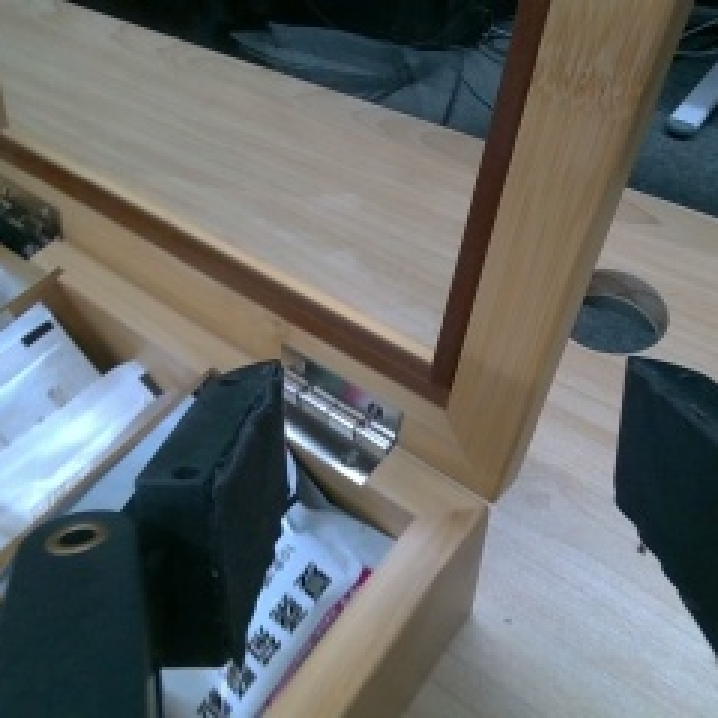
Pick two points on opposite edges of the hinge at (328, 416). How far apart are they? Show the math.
True size ≈ 1.9 cm
Edge pixels: (309, 449), (347, 385)
Size in pixels = √((347 - 309)² + (449 - 385)²) = 74 px
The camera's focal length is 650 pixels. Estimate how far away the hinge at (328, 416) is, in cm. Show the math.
Distance = focal length · true size / size in pixels = 650 · 1.9 / 74 = 16.7 cm
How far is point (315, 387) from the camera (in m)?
0.168
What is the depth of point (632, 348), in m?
0.270
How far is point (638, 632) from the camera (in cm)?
19.9
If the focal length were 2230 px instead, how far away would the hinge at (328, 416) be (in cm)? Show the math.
Distance = focal length · true size / size in pixels = 2230 · 1.9 / 74 = 57.3 cm
